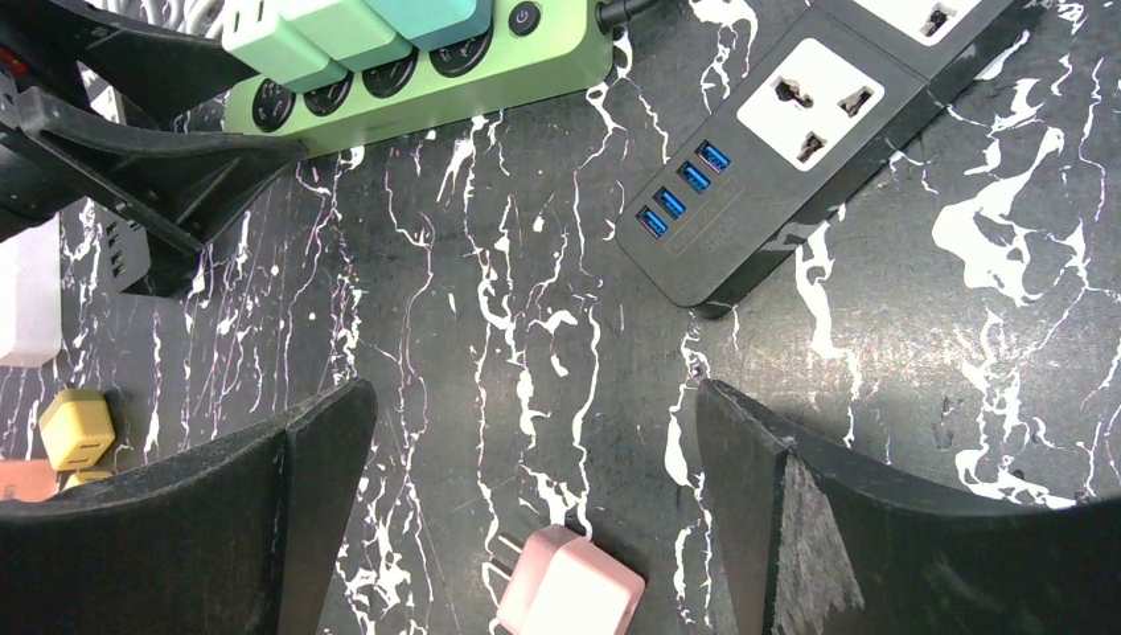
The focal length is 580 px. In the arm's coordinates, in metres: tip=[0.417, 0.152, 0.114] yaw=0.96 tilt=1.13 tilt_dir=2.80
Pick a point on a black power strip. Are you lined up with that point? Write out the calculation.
Black power strip: pixel (870, 65)
Where the gripper would land if it went straight down: (655, 406)
Gap right in the picture ≈ 0.089 m
Gap up in the picture ≈ 0.103 m
Picture right, in the arm's axes = (cos(yaw), sin(yaw)) = (cos(0.96), sin(0.96)) = (0.574, 0.819)
Picture up, in the arm's axes = (-sin(yaw), cos(yaw)) = (-0.819, 0.574)
Move = gap right × picture right + gap up × picture up = 0.089 × (0.574, 0.819) + 0.103 × (-0.819, 0.574) = (-0.033, 0.132) m
New position = tip + move = (0.417, 0.152) + (-0.033, 0.132) = (0.384, 0.284) m
Length of the move = √((-0.033)² + 0.132²) = 0.136 m
Lined up (within 0.02 m)? 0.136 ≥ 0.02, so no
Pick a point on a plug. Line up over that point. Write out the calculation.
Plug: pixel (574, 592)
Where the gripper would land if it went straight down: (655, 406)
Gap right in the picture ≈ -0.025 m
Gap up in the picture ≈ -0.069 m
Picture right, in the arm's axes = (cos(yaw), sin(yaw)) = (cos(0.96), sin(0.96)) = (0.574, 0.819)
Picture up, in the arm's axes = (-sin(yaw), cos(yaw)) = (-0.819, 0.574)
Move = gap right × picture right + gap up × picture up = -0.025 × (0.574, 0.819) + (-0.069) × (-0.819, 0.574) = (0.042, -0.060) m
New position = tip + move = (0.417, 0.152) + (0.042, -0.060) = (0.459, 0.092) m
Length of the move = √(0.042² + (-0.060)²) = 0.073 m
Lined up before the move (within 0.02 m)? 0.073 ≥ 0.02, so no
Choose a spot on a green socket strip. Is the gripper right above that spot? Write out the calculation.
Green socket strip: pixel (508, 69)
Where the gripper would land if it went straight down: (655, 406)
Gap right in the picture ≈ -0.051 m
Gap up in the picture ≈ 0.150 m
Picture right, in the arm's axes = (cos(yaw), sin(yaw)) = (cos(0.96), sin(0.96)) = (0.574, 0.819)
Picture up, in the arm's axes = (-sin(yaw), cos(yaw)) = (-0.819, 0.574)
Move = gap right × picture right + gap up × picture up = -0.051 × (0.574, 0.819) + 0.150 × (-0.819, 0.574) = (-0.152, 0.044) m
New position = tip + move = (0.417, 0.152) + (-0.152, 0.044) = (0.265, 0.196) m
Length of the move = √((-0.152)² + 0.044²) = 0.158 m
Lined up (within 0.02 m)? 0.158 ≥ 0.02, so no
